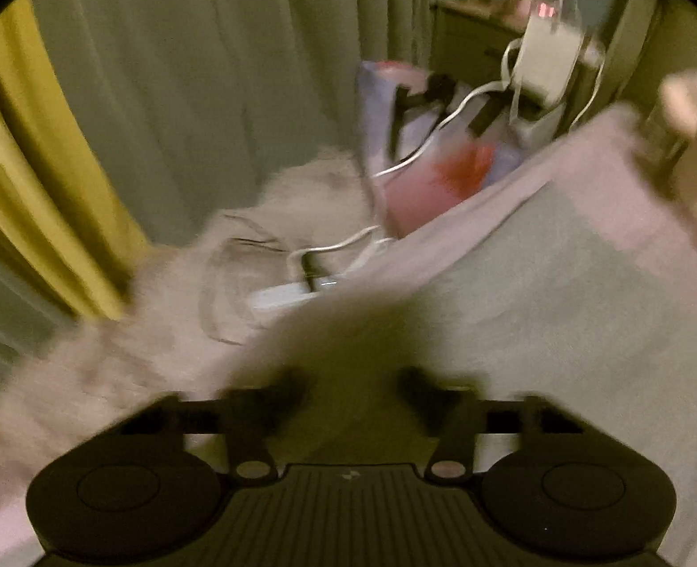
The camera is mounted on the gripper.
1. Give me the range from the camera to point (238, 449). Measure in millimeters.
Approximately 63 mm
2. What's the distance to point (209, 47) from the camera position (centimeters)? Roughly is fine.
Approximately 50 cm
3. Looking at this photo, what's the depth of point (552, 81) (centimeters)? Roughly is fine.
Approximately 57 cm
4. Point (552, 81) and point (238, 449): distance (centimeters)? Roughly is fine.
Approximately 89 cm
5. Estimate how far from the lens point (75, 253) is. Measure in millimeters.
Approximately 527 mm
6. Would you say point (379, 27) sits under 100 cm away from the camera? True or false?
True
